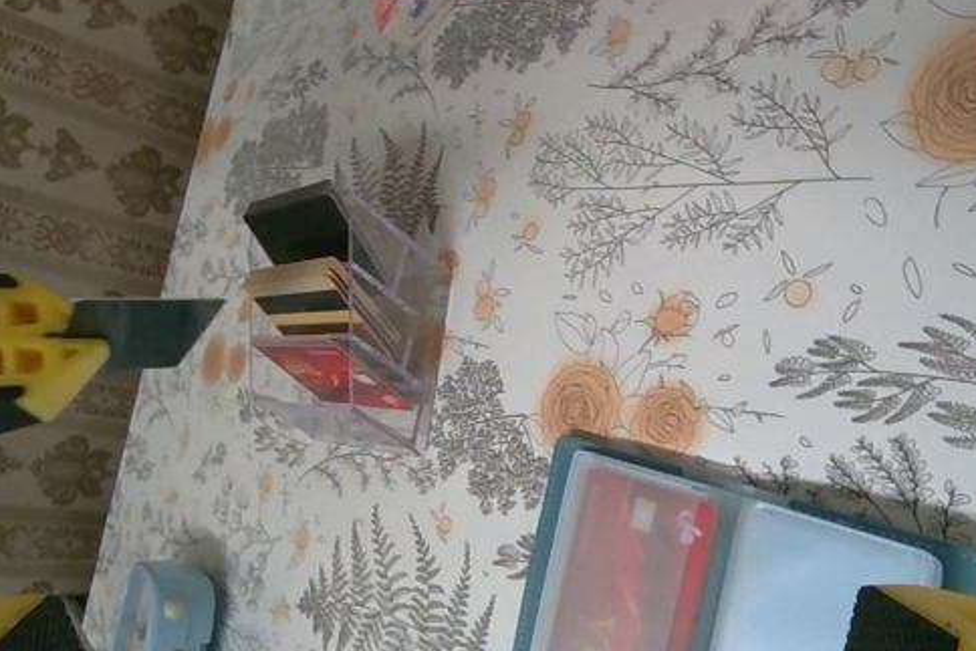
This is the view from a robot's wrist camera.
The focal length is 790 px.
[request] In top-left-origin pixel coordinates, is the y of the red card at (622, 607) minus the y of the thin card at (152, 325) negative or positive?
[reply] positive
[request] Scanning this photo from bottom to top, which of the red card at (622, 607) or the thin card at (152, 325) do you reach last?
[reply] the thin card
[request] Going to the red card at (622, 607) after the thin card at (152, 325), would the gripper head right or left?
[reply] right
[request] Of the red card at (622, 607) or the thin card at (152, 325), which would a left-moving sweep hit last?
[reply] the thin card
